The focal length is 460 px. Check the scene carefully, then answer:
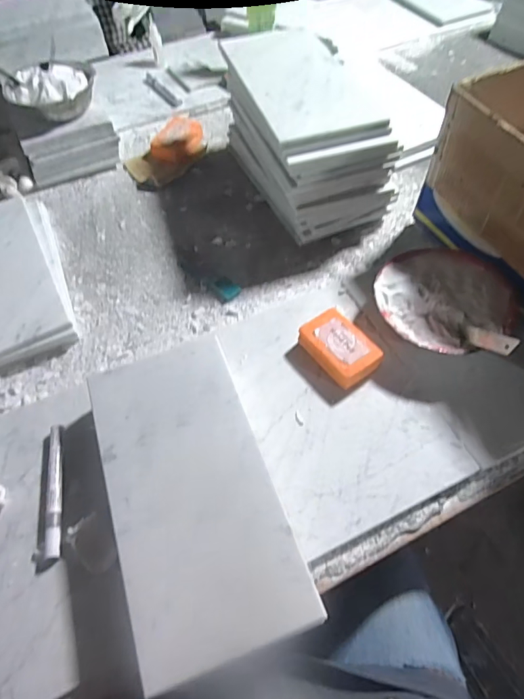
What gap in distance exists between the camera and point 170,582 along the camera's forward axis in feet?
1.269

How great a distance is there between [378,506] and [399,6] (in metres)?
1.304

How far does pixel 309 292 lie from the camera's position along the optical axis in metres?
0.654

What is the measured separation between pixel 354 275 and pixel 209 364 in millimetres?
286

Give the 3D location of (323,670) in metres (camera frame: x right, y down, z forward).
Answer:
(0.063, 0.326, 0.463)

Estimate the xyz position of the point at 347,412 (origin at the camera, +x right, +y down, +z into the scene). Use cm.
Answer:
(10.1, 7.4, 53.6)

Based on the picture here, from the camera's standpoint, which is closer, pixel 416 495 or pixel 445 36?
pixel 416 495

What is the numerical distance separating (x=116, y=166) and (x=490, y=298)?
686mm

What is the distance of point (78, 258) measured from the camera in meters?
0.717

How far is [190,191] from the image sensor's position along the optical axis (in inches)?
31.57

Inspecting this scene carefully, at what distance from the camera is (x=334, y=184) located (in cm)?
63.0

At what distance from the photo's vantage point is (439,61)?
1.049m

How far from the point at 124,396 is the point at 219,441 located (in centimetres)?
11.9

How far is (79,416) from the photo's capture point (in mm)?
542

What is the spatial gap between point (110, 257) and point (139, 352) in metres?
0.198

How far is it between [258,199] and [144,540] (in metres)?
0.573

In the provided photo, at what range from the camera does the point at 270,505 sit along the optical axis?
0.423m

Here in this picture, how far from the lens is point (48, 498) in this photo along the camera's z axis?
0.480 meters

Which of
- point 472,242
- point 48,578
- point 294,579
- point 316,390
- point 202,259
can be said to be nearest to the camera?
point 294,579

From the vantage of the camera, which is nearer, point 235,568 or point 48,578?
point 235,568

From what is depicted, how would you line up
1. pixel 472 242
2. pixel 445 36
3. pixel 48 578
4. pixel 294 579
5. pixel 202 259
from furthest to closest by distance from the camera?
pixel 445 36, pixel 202 259, pixel 472 242, pixel 48 578, pixel 294 579

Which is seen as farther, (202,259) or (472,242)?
(202,259)

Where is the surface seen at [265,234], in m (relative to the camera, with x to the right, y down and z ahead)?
(0.005, -0.182, 0.722)
